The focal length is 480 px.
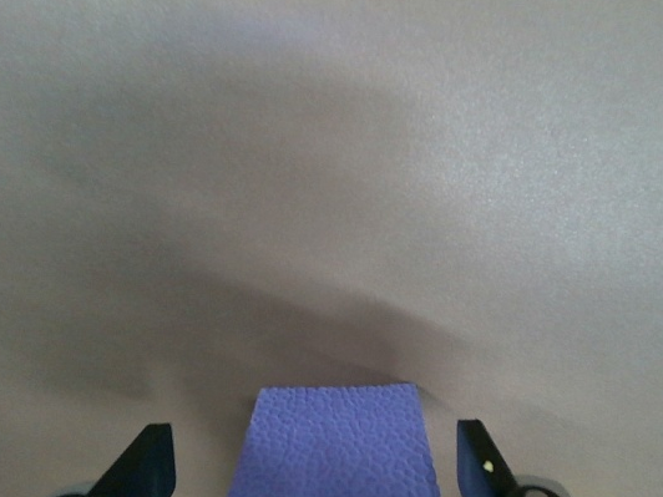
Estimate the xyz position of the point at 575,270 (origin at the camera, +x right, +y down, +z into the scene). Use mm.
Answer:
(86, 8, 167)

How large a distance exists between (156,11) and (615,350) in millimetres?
196

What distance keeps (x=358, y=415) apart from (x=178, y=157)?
0.349ft

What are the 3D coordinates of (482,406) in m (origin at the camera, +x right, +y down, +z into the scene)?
(0.058, 0.060, 0.181)

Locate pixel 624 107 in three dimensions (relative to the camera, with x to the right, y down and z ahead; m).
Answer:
(0.096, -0.046, 0.153)

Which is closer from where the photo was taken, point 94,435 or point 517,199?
point 517,199

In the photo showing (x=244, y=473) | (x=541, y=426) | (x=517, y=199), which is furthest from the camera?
(x=541, y=426)

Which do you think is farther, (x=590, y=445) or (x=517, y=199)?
(x=590, y=445)

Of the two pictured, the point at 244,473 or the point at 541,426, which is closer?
the point at 244,473

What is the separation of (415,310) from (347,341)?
28 mm

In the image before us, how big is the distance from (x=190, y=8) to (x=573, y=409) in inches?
7.69

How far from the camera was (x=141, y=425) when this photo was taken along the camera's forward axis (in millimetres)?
188

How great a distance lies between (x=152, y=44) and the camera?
0.509 feet

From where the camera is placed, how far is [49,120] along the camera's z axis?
162 millimetres

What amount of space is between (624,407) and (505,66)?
135mm

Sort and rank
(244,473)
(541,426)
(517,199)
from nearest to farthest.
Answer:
(244,473), (517,199), (541,426)

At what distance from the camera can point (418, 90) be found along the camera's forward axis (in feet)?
0.51

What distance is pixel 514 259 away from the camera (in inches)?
6.57

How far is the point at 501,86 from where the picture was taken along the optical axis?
0.503 feet

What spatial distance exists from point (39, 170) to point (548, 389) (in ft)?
0.65

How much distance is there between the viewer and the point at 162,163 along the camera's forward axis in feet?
0.54

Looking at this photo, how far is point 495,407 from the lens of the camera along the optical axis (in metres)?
0.18

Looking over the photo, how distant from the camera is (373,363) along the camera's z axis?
17.8 cm
